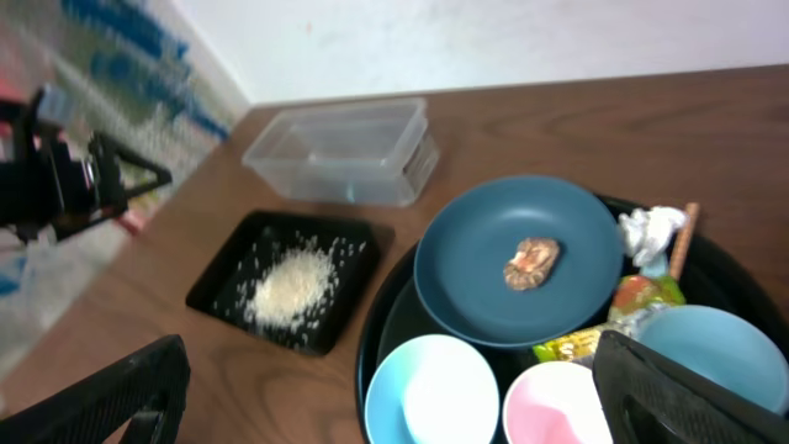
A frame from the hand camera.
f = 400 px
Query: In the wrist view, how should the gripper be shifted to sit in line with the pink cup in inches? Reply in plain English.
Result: Jog 4.7in right and 7.3in down.
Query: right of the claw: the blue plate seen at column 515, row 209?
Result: Yes
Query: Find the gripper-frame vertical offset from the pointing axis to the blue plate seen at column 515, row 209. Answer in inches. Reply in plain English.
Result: You'd move 4.4in down.
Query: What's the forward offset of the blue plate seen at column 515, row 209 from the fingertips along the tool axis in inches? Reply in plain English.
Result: Approximately 14.2in.
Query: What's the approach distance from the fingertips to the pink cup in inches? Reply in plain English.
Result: Still 5.5in.
